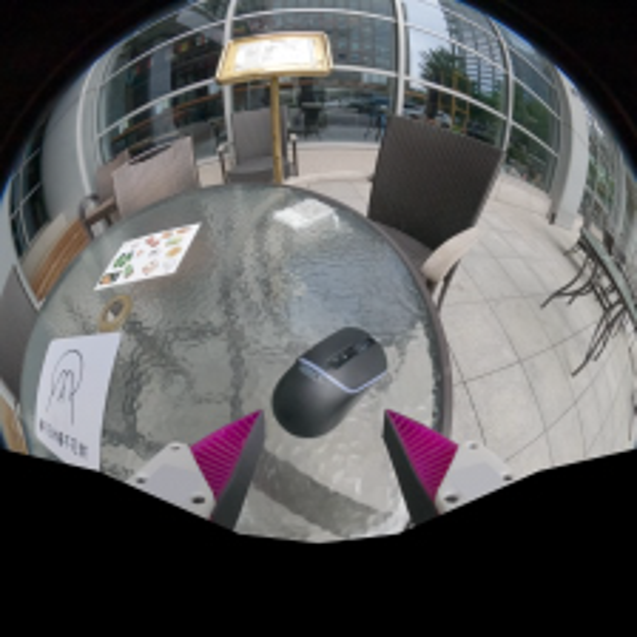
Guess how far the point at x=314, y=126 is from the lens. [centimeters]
235.8 centimeters.
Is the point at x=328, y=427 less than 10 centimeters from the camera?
Nope.
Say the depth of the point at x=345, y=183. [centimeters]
Its depth is about 245.0 centimeters.
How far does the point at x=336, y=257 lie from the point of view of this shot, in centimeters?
That's 35.1 centimeters.
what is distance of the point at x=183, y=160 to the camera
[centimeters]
95.9 centimeters or so.
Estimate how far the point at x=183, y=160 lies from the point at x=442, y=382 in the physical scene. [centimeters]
roughly 142.6 centimeters
